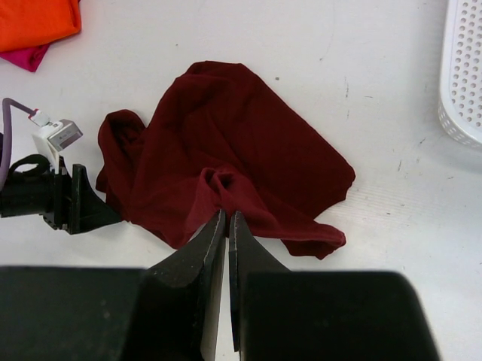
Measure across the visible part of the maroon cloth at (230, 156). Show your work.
True size ≈ 39.5 cm
Edge pixels: (101, 148), (348, 165)
Size in pixels = sqrt((348 - 101)^2 + (165 - 148)^2) = 248 px
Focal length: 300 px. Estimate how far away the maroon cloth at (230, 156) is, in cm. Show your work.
Distance = focal length * true size / size in pixels = 300 * 39.5 / 248 = 47.8 cm
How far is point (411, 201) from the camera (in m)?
0.400
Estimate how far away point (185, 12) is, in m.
0.550
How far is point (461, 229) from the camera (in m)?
0.379
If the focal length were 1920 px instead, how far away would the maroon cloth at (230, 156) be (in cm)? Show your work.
Distance = focal length * true size / size in pixels = 1920 * 39.5 / 248 = 305.8 cm
